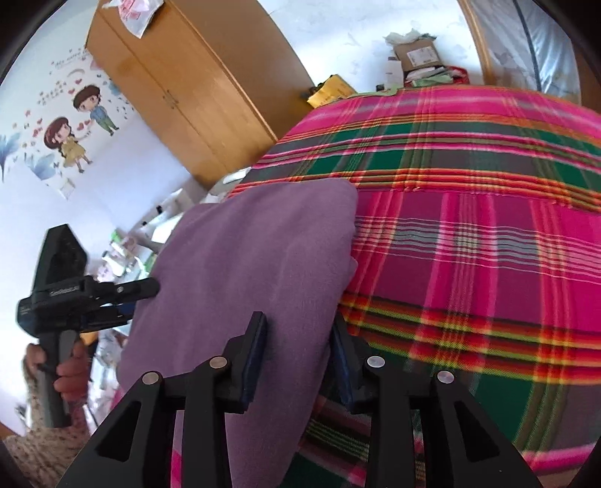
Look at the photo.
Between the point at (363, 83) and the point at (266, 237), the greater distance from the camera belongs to the point at (363, 83).
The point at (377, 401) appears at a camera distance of 6 centimeters.
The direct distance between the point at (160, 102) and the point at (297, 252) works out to 137 centimeters.
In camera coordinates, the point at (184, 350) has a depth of 14 centimeters.
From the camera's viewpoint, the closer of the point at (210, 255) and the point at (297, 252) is the point at (297, 252).
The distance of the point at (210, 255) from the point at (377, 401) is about 16 centimeters.
